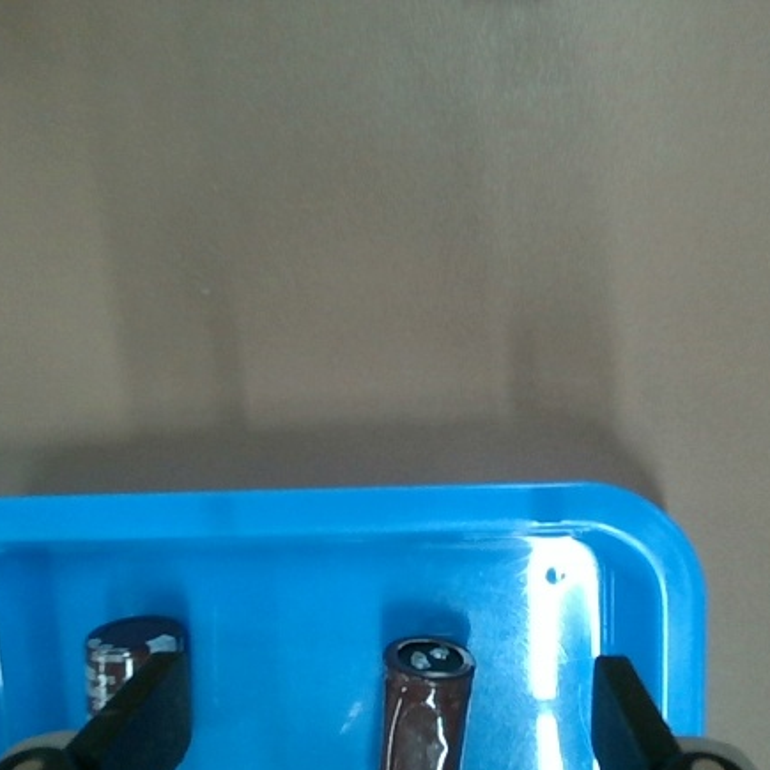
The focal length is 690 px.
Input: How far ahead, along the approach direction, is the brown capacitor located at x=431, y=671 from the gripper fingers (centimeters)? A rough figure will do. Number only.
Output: 4
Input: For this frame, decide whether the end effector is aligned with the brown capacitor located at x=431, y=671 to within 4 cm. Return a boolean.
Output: True
